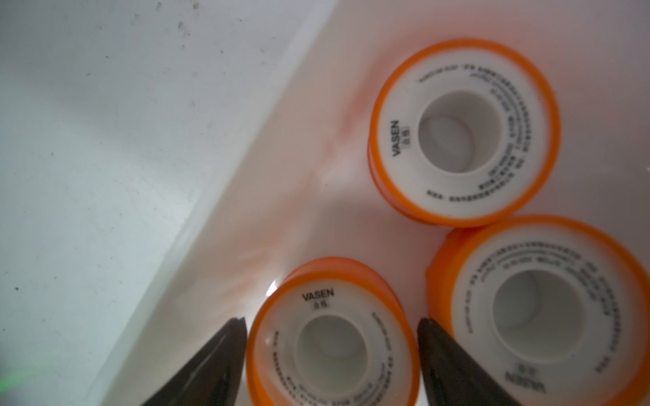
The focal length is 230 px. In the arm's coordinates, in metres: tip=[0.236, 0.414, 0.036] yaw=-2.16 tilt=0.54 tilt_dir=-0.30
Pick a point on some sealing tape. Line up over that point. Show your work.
Sealing tape: at (369, 369)
Spot straight below the gripper: (336, 307)
Offset right in the picture ≈ 0.017 m
Offset up in the picture ≈ -0.006 m
Picture right, in the arm's axes = (cos(yaw), sin(yaw)) = (cos(-2.16), sin(-2.16)) = (-0.556, -0.831)
Picture up, in the arm's axes = (-sin(yaw), cos(yaw)) = (0.831, -0.556)
Move = offset right × picture right + offset up × picture up = 0.017 × (-0.556, -0.831) + (-0.006) × (0.831, -0.556) = (-0.014, -0.011) m
New position = tip + move = (0.236, 0.414) + (-0.014, -0.011) = (0.222, 0.403) m
Length of the move = √((-0.014)² + (-0.011)²) = 0.018 m
Lined up to begin with (within 0.02 m)? 0.018 < 0.02, so yes
